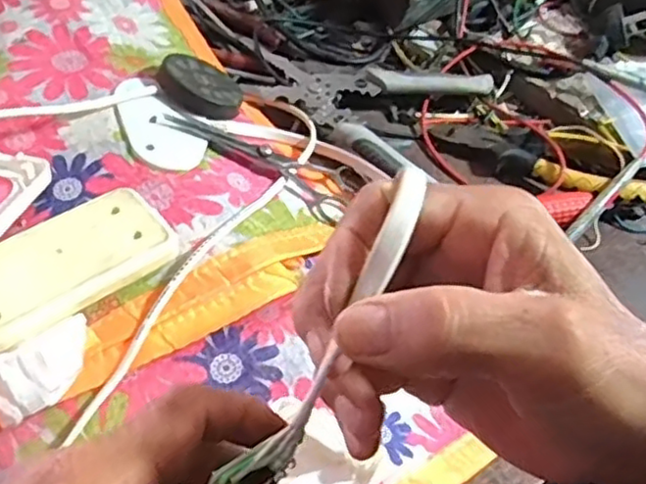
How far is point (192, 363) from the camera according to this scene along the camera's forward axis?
0.34m

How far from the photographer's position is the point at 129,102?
16.80 inches

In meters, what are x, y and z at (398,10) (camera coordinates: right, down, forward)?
(0.063, -0.195, 0.565)

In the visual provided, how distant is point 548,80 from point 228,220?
0.31 meters

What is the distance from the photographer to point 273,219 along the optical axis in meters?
0.41

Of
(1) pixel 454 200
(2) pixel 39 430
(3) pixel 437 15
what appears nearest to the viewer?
(1) pixel 454 200

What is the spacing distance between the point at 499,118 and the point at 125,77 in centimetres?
28.1

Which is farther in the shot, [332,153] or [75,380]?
[332,153]

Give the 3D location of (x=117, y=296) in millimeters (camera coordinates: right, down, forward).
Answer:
(-106, 28, 347)

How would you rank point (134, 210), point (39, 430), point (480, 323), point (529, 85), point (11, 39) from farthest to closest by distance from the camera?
point (529, 85)
point (11, 39)
point (134, 210)
point (39, 430)
point (480, 323)

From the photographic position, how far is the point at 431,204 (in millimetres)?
216

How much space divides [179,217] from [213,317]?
0.222 feet

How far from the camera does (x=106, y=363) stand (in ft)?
1.07

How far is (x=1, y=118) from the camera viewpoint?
1.338ft

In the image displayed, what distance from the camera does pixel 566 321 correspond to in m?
0.18

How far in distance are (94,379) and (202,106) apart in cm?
19.4

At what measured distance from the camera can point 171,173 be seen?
1.318ft

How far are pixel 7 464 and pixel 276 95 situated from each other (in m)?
0.31

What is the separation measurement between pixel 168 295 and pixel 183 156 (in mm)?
105

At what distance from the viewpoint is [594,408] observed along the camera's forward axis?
0.19 meters

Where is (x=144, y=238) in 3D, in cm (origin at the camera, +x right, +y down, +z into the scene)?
(-9.5, -0.2, 35.7)

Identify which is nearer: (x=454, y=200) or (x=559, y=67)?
(x=454, y=200)

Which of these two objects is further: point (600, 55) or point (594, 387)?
point (600, 55)
